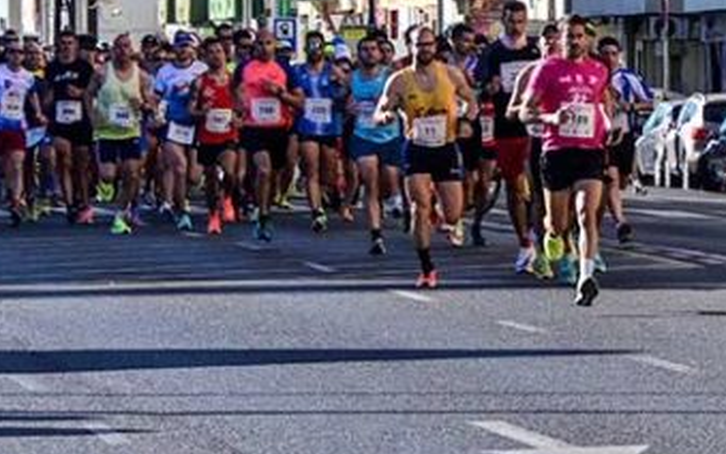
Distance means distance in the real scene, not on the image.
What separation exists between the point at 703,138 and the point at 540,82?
3292 cm

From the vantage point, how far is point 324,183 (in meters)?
43.8

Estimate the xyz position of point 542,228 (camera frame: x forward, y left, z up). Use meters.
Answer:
(30.12, -1.31, -0.01)

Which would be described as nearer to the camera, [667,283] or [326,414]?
[326,414]

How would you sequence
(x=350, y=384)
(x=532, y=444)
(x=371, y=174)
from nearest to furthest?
(x=532, y=444)
(x=350, y=384)
(x=371, y=174)

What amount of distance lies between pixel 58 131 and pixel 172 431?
79.5ft

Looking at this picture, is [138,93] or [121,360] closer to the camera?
[121,360]

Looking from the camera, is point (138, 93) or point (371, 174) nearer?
point (371, 174)

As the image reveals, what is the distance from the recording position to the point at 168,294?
28651 millimetres

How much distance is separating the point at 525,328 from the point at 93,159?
60.2 feet

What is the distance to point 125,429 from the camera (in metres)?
17.9

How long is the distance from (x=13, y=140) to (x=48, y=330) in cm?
1778

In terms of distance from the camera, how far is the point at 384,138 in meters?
34.8

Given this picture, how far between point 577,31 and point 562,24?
0.68 m

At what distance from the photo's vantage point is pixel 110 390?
66.1 feet

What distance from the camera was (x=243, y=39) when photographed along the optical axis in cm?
4198

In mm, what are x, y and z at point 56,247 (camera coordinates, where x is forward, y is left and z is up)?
(36544, 2696, -178)

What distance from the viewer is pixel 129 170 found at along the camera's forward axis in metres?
40.0

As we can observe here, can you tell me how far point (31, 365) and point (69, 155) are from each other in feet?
65.6

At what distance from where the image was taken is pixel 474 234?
116ft

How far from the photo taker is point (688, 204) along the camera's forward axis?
5111 centimetres

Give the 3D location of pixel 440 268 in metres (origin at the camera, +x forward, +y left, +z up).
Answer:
(31.31, -0.58, -0.32)

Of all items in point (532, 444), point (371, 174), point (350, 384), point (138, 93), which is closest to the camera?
point (532, 444)
